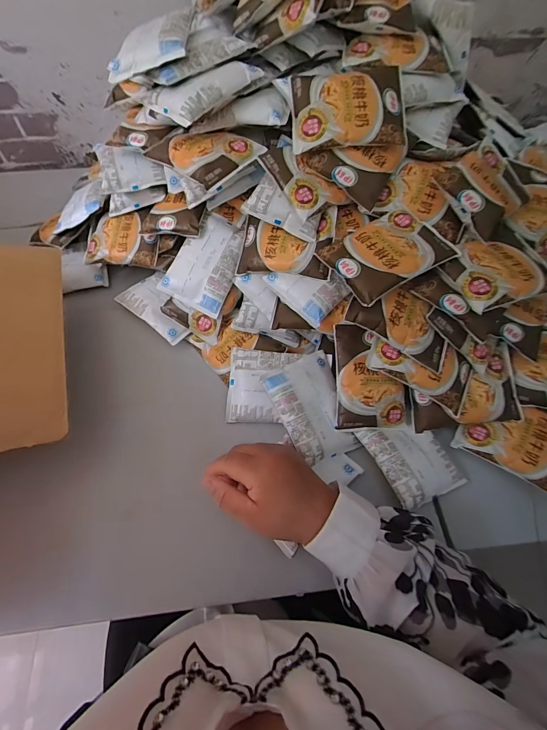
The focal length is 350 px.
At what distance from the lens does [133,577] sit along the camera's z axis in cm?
39.9

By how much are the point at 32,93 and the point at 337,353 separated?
731mm

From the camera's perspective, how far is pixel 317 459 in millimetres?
405

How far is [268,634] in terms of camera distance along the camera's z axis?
11.46 inches

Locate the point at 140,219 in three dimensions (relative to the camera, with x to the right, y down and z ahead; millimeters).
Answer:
(-199, -217, 517)

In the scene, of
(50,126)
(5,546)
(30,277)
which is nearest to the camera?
(5,546)

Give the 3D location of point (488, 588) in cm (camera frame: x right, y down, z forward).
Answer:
(19.8, 20.6, 31.9)

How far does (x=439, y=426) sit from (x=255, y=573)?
28.0cm

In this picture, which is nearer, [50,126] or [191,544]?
[191,544]

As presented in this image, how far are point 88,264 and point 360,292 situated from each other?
43.2 cm

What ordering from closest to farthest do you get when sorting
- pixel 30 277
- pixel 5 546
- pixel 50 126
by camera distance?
pixel 5 546 < pixel 30 277 < pixel 50 126

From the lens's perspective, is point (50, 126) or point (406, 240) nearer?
point (406, 240)

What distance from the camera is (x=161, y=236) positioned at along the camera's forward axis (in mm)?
511

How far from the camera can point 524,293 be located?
0.37 m

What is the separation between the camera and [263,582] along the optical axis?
1.276 ft

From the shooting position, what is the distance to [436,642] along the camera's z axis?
0.30 metres

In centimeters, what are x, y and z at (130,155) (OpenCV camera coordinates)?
(-20.6, -30.1, 49.8)

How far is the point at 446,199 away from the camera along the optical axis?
1.390 ft

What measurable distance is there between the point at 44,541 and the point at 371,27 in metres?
0.71

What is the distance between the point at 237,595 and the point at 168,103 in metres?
0.58

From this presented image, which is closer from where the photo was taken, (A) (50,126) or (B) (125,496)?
(B) (125,496)

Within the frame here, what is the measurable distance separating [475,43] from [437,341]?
65.0 centimetres

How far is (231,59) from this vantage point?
413 millimetres
